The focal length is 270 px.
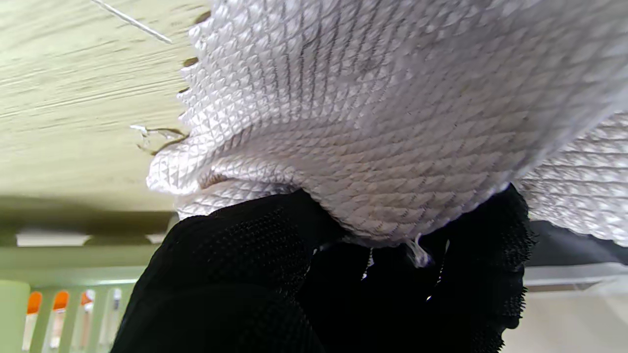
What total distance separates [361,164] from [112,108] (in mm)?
86

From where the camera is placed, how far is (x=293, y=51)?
0.067 m

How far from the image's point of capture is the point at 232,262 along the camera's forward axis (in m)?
0.061

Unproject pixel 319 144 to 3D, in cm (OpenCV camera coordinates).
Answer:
(0.5, -1.2, 8.7)

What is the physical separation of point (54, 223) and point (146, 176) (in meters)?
0.242

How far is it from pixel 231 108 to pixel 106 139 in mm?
67

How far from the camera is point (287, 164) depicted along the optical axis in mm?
89

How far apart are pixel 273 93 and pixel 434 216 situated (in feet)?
0.189

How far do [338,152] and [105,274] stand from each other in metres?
0.253

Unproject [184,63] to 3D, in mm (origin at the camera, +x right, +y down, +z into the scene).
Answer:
(-33, -32, 73)

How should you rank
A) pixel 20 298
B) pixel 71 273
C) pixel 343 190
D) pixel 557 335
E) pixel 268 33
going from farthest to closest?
pixel 557 335 → pixel 71 273 → pixel 20 298 → pixel 343 190 → pixel 268 33

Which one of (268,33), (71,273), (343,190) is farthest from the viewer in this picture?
(71,273)

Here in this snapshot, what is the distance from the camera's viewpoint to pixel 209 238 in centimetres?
6.3

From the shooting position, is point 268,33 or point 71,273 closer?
point 268,33

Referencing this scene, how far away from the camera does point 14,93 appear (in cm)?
8.3

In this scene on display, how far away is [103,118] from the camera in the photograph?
0.097 meters

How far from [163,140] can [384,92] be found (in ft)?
0.301

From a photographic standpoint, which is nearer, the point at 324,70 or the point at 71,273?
the point at 324,70

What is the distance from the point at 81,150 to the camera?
0.122 m

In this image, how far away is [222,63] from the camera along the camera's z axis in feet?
0.232

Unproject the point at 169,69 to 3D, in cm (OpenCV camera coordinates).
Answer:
(-3.8, -3.2, 7.5)

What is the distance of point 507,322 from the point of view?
8.7cm

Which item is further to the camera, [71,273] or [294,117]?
[71,273]
